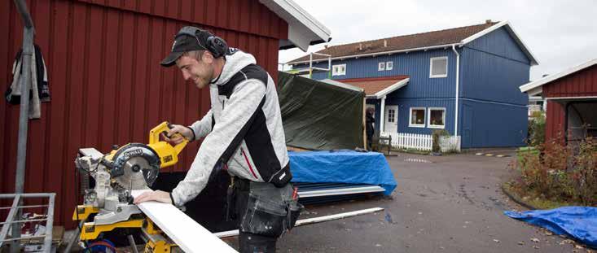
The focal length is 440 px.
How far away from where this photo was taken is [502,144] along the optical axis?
23.7 meters

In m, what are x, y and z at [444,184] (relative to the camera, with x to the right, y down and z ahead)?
(3.70, 1.47, 11.07)

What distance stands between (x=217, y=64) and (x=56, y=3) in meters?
3.60

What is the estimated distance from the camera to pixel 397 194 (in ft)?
30.7

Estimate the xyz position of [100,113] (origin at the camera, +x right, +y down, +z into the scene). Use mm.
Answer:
(-2408, -159, 5309)

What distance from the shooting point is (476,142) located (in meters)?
21.8

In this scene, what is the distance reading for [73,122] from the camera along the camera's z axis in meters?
5.12

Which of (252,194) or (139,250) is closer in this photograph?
(252,194)

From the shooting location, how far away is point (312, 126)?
1020 centimetres

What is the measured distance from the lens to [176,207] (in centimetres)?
230

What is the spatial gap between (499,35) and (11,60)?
23.4 meters

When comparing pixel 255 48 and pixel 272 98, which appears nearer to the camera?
pixel 272 98

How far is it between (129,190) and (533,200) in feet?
27.3

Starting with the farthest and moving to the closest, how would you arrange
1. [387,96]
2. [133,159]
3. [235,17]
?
[387,96] → [235,17] → [133,159]

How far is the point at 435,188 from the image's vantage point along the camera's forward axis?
10406 millimetres

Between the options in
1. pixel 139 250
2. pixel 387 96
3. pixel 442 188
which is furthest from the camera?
pixel 387 96

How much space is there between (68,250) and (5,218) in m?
2.10

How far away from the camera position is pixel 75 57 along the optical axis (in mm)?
5113

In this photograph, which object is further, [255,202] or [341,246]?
[341,246]

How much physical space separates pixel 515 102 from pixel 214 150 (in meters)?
25.8

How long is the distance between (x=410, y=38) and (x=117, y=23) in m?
22.2

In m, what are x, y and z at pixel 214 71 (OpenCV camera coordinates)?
(-0.46, -0.30, 2.38)

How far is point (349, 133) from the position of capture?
11234 mm
